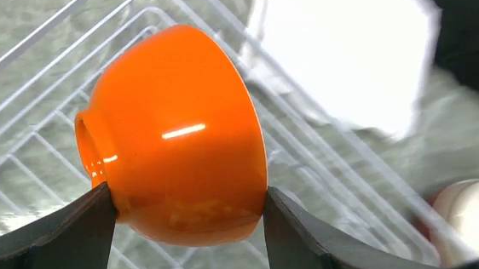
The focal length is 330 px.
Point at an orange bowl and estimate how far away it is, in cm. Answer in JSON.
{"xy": [169, 129], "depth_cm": 12.4}
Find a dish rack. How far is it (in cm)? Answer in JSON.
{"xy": [6, 171], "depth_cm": 32.4}
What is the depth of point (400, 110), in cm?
39.0
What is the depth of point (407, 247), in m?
0.408
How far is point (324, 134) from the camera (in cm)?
40.7
